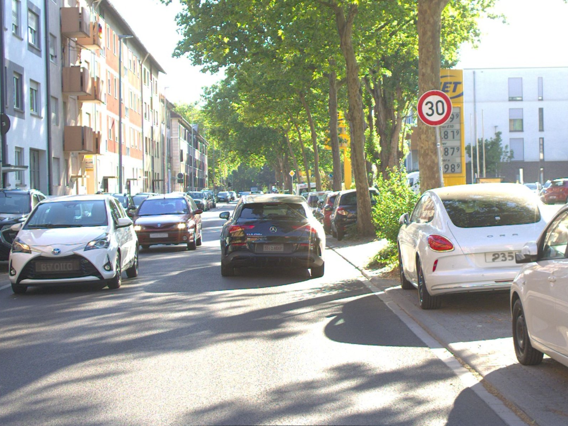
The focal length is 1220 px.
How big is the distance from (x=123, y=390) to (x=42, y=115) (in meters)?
39.7

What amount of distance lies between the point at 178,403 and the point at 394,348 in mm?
3636

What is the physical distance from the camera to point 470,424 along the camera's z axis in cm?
840

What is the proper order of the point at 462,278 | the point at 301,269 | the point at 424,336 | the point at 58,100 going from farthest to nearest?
1. the point at 58,100
2. the point at 301,269
3. the point at 462,278
4. the point at 424,336

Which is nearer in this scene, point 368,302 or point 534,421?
point 534,421

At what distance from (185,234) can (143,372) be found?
67.0 ft

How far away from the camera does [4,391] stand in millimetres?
10040

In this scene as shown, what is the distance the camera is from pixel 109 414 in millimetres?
8710

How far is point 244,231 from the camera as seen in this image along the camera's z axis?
1996 centimetres

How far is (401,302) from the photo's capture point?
1707 centimetres

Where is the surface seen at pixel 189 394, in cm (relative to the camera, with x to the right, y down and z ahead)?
(-75, 142, 957)

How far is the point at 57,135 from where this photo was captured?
51.7 metres

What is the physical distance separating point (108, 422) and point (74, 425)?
0.25 m

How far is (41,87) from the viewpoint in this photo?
48323 mm

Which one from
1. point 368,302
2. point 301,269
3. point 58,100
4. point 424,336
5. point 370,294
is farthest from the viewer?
point 58,100

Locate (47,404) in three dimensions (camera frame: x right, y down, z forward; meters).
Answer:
(-1.79, 1.44, 9.21)

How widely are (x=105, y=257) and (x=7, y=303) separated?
1.69 metres

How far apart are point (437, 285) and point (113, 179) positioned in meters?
56.2

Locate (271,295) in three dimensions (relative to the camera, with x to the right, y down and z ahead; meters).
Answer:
(-0.19, 1.22, 18.06)

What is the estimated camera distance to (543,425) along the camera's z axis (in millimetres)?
8258

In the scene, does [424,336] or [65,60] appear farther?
[65,60]

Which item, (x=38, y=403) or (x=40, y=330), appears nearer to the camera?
(x=38, y=403)

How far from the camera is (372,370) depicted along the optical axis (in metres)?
10.8
